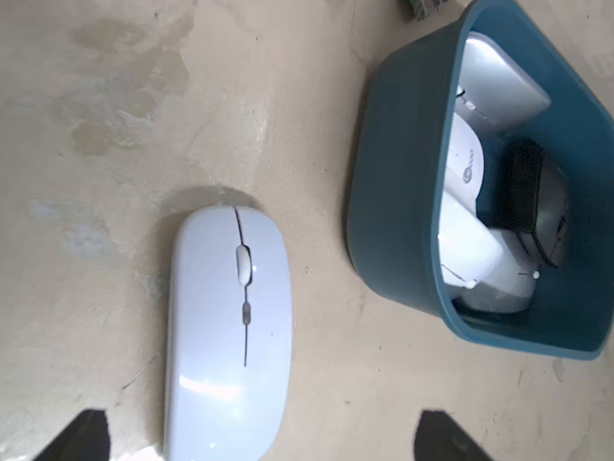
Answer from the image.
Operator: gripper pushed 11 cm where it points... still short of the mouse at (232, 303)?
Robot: No.
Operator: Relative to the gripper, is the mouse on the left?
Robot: Yes.
